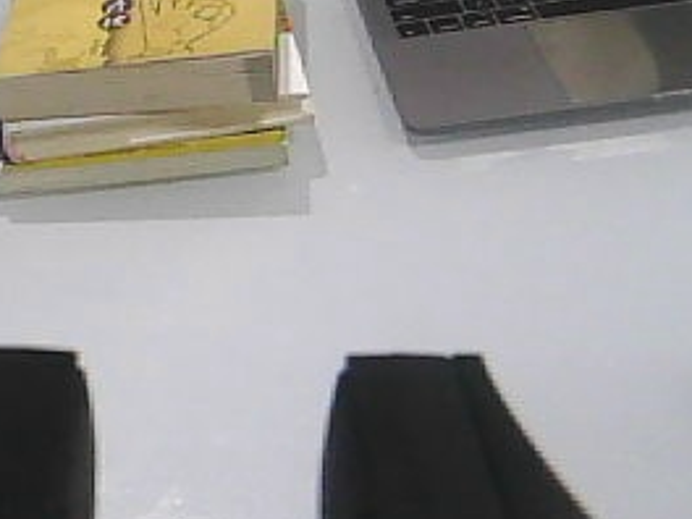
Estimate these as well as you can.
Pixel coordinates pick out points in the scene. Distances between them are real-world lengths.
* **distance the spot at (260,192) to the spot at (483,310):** 134 millimetres.
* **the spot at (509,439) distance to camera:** 104 millimetres.
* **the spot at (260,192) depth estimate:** 635 millimetres.
